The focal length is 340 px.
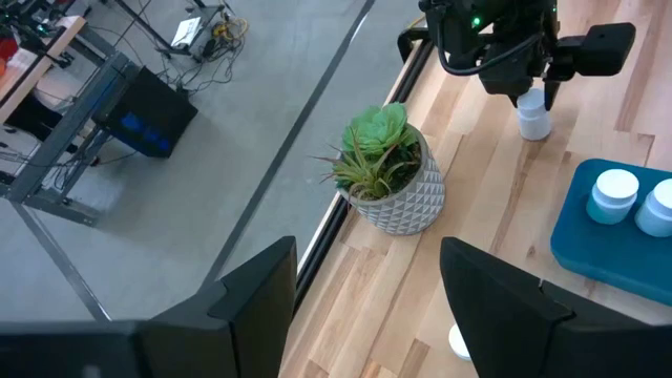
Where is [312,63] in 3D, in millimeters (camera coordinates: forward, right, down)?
(2271, -177, -863)

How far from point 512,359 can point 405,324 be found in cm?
42.7

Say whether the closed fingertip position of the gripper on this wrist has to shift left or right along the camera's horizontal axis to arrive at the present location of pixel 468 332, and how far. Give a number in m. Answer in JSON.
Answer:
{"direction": "right", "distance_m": 0.023}

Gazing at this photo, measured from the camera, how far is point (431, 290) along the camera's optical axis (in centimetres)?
47.1

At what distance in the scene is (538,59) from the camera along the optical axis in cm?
34.8

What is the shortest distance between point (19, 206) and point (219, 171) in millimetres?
2677

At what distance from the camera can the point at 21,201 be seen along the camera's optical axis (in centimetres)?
222.8

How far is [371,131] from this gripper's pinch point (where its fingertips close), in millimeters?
345

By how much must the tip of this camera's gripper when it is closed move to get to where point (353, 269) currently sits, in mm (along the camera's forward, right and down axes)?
(429, 13, 103)

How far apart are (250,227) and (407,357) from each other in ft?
5.005

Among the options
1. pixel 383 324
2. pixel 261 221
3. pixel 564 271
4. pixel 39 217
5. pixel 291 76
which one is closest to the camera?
pixel 564 271

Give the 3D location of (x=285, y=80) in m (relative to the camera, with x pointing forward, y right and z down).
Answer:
(2.327, -0.368, -0.768)

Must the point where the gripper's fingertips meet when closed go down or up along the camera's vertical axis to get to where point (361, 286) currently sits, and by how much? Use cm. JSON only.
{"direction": "down", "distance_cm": 12.4}

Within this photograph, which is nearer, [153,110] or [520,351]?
[520,351]

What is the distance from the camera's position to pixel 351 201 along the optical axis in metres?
0.448

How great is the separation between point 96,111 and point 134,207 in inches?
27.18

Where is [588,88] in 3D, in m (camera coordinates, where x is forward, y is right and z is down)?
(0.495, 0.368, -0.153)

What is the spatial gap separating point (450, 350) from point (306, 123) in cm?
174.7

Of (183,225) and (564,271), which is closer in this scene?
(564,271)

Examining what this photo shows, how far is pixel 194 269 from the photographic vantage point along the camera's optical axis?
1.915 meters

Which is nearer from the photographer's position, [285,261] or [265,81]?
[285,261]

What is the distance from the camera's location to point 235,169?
83.93 inches

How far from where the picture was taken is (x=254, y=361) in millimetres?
69

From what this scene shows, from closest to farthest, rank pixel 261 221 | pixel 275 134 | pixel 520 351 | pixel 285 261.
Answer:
pixel 520 351, pixel 285 261, pixel 261 221, pixel 275 134

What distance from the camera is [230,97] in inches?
99.33

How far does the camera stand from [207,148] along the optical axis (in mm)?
2370

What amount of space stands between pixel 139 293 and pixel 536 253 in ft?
7.339
